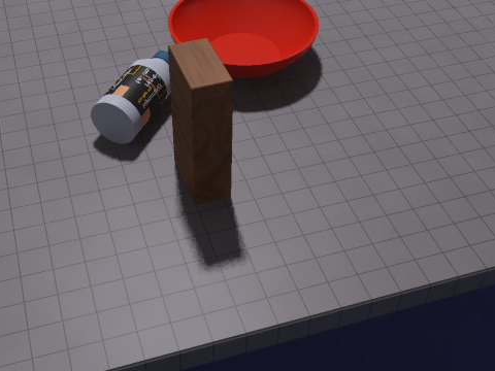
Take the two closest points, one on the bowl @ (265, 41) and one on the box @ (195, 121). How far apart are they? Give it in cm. 9.1 centimeters.
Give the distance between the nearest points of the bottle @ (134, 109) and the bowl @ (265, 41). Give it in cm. 1.2 centimeters.
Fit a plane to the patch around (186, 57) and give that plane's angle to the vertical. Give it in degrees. 90°.
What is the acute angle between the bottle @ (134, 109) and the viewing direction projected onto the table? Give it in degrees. 21°.
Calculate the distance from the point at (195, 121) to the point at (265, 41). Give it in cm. 30.5 centimeters.
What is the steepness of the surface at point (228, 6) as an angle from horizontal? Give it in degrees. 49°.
